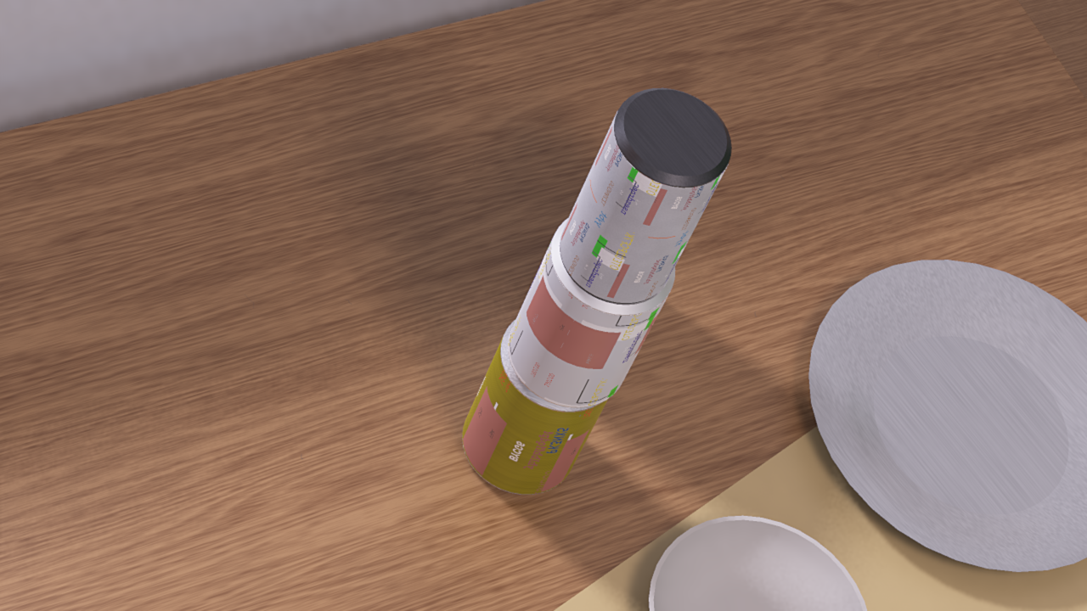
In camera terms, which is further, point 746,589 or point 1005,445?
point 1005,445

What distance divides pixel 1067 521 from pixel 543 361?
1.357 feet

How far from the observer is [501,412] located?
1687 mm

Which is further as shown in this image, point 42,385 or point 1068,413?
point 1068,413

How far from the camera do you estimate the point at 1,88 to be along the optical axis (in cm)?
183.1

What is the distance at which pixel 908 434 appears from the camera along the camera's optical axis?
1.843 meters

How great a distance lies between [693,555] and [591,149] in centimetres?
32.8

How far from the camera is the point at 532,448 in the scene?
1.696 meters

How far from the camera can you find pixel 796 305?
74.32 inches

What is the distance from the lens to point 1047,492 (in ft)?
6.056

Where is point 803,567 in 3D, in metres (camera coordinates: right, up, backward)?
(0.164, -0.165, -1.748)

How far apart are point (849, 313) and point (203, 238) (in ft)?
1.427

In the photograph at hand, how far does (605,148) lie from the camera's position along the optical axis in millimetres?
1499

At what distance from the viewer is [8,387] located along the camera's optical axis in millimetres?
1695

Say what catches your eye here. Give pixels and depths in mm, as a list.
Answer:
- can (644,195): 1486 mm

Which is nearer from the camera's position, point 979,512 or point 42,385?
point 42,385

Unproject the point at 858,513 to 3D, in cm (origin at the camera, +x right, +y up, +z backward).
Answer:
(20.4, -13.5, -180.2)

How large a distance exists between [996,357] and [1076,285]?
0.105 meters
